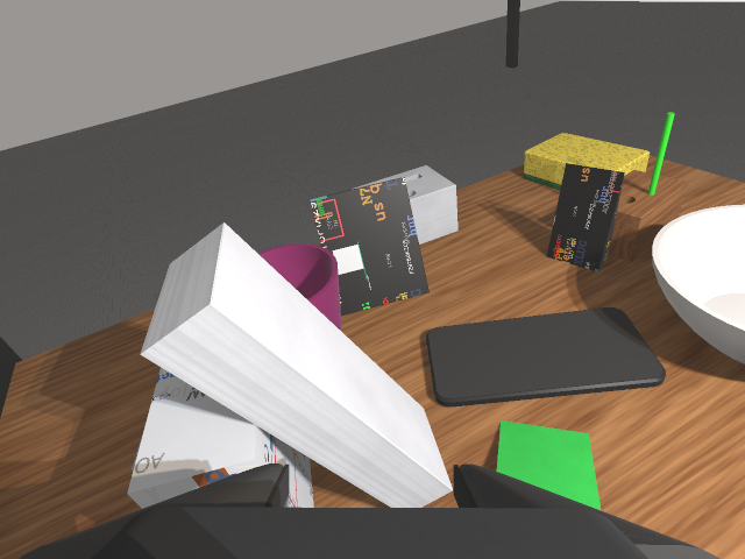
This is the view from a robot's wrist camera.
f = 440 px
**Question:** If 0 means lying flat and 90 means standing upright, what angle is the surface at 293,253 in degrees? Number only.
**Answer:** 81

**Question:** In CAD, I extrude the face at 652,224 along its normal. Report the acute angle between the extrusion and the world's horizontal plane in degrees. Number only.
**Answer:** 0

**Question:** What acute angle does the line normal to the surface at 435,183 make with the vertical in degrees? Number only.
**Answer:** 0

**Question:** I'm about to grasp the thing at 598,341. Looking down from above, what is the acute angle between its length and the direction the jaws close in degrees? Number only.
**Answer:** 0

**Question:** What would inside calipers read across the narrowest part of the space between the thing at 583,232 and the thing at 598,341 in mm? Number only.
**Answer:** 54

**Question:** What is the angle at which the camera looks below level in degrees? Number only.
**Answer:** 36

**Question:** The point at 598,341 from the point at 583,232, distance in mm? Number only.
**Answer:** 112

